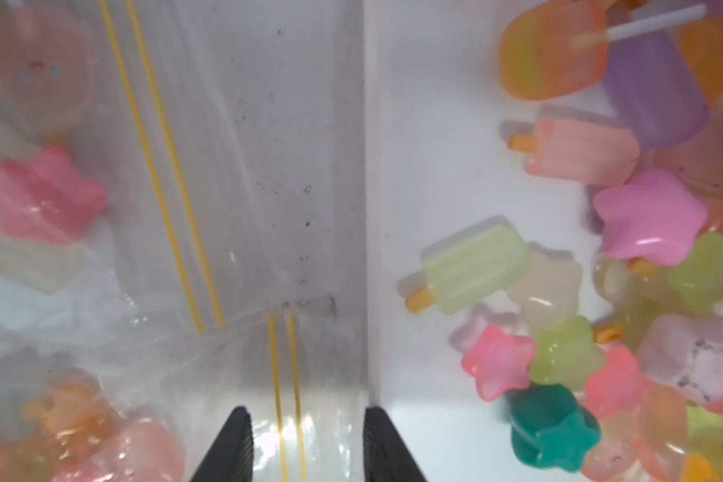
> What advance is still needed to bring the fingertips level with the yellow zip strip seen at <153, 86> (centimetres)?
3.1 centimetres
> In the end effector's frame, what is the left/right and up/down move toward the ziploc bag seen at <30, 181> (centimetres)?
Left 6.6 centimetres, then up 5.9 centimetres
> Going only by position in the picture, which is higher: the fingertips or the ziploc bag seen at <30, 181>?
The ziploc bag seen at <30, 181>
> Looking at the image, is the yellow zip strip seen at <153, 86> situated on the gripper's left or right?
Left
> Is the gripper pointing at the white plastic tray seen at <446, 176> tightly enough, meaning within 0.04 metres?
Nope
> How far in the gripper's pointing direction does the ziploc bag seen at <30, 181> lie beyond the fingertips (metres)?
0.016 metres
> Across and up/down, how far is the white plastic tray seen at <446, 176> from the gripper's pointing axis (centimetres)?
Right 3.5 centimetres, then up 5.6 centimetres
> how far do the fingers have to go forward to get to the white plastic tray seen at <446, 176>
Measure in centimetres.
2.8 centimetres
